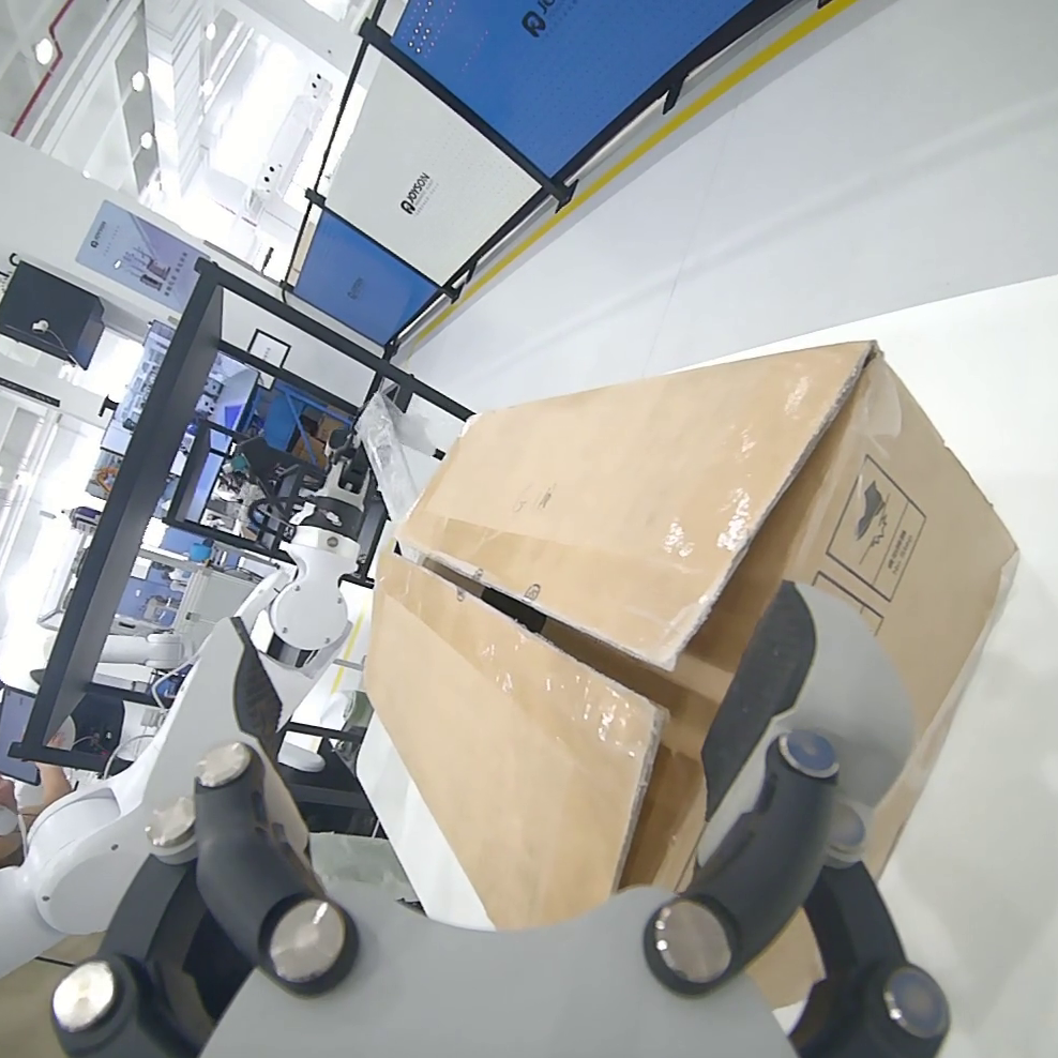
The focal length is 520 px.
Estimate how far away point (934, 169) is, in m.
1.043
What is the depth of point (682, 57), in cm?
192.2
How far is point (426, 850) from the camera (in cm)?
57.6
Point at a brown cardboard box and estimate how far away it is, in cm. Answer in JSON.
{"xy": [652, 512], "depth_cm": 18.3}
